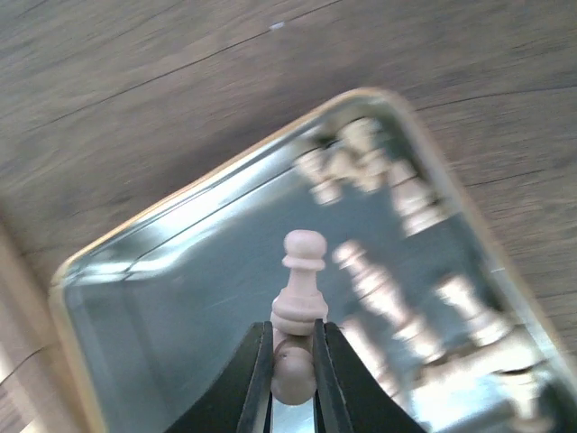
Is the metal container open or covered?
Open

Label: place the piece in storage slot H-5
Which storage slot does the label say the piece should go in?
Slot H-5

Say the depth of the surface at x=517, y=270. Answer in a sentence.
The depth is 174 mm.

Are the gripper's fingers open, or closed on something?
Closed on something

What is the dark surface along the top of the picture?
It is a dark surface with a wood-grain look.

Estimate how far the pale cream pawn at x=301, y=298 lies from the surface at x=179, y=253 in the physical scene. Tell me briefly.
About 138 mm, straight-line.

